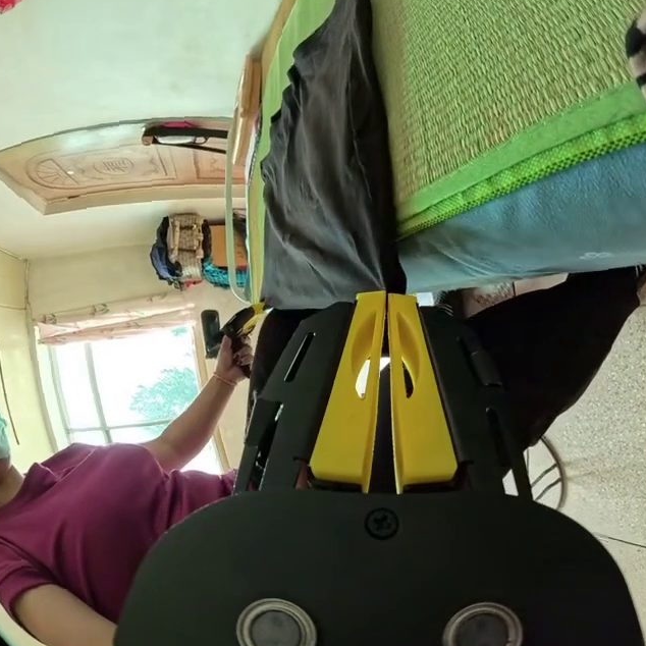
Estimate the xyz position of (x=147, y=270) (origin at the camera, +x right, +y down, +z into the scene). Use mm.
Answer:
(-1840, -500, 2659)

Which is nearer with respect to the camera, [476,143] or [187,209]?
[476,143]

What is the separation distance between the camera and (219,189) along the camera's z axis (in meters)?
2.00

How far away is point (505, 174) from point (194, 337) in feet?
10.30

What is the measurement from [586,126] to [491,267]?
0.12 metres

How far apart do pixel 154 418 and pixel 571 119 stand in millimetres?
3700

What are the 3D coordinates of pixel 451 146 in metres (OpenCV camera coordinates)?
(0.064, -0.092, 0.118)

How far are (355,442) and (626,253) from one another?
0.16m

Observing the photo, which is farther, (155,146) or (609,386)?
(155,146)

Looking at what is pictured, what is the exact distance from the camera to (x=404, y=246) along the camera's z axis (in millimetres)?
185

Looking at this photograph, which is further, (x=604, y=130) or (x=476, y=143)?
(x=476, y=143)

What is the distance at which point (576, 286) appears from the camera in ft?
0.77

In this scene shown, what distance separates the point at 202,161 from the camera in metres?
1.58

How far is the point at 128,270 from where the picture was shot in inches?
102.33

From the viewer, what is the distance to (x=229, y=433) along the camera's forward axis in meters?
3.02

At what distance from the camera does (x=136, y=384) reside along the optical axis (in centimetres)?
282.2

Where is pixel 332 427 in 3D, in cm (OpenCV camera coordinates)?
(0.2, 2.7, 7.1)

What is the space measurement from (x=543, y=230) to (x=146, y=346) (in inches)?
133.71

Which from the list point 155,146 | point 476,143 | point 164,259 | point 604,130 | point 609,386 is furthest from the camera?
point 164,259

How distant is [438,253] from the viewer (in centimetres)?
17.3

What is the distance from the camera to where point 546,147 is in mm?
70

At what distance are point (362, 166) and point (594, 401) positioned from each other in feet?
2.04

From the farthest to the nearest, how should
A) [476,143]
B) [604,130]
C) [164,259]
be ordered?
[164,259] → [476,143] → [604,130]
